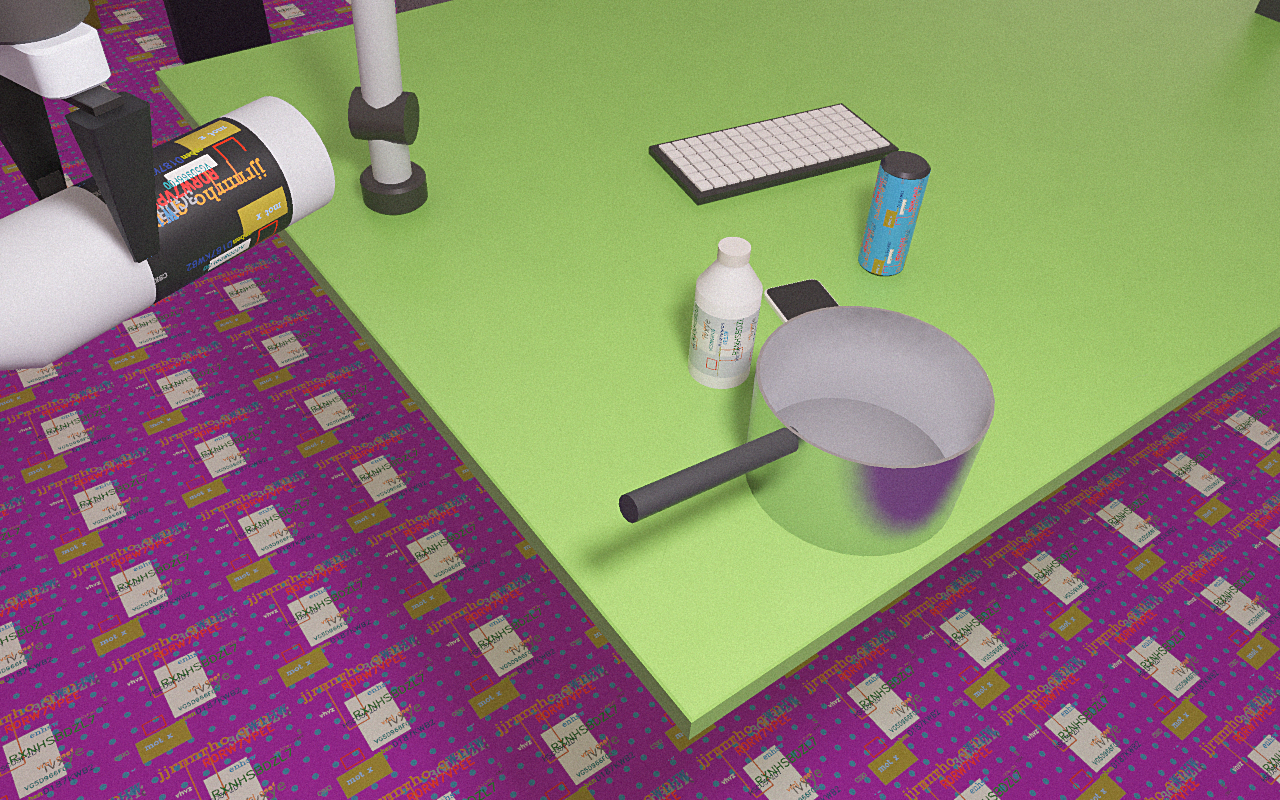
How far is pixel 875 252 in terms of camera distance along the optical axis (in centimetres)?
115.2

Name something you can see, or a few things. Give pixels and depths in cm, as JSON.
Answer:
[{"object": "keyboard", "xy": [770, 153], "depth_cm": 132.3}, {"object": "bottle", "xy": [725, 317], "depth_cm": 96.5}]

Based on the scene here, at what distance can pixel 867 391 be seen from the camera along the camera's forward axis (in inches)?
39.73

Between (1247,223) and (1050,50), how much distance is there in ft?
1.56

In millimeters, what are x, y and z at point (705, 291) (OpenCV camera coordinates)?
(61, -101, 963)

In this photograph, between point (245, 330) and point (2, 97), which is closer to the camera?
point (2, 97)

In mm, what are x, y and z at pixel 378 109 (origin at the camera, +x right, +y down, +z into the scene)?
(-286, -318, 1136)

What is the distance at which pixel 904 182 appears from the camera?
3.557 ft

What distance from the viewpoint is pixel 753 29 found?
63.84 inches

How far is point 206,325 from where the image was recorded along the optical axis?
2378 millimetres

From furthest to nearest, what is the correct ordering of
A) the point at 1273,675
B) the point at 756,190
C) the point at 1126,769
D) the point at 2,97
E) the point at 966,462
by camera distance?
the point at 1273,675 > the point at 1126,769 > the point at 756,190 > the point at 966,462 > the point at 2,97

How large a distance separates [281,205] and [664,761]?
3.993ft

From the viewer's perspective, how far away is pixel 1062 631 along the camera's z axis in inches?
74.12

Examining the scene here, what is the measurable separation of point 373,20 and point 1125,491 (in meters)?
1.76

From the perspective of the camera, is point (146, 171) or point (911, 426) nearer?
point (146, 171)

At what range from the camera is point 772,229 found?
123.1cm

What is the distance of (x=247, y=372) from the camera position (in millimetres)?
2272

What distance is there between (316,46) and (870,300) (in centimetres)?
91.0
